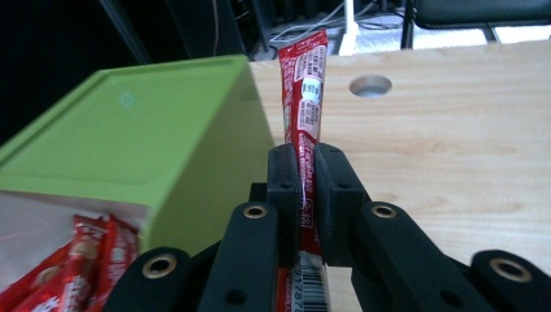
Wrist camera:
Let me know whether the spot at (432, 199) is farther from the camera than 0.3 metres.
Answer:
No.
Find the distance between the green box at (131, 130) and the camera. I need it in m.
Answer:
0.161 metres.
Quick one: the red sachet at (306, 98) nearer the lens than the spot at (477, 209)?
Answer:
Yes.
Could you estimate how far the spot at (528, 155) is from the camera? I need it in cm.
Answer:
23.2 centimetres.
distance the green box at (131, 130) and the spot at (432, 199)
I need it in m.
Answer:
0.223 metres.
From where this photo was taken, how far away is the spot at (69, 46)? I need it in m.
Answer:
0.615 metres.
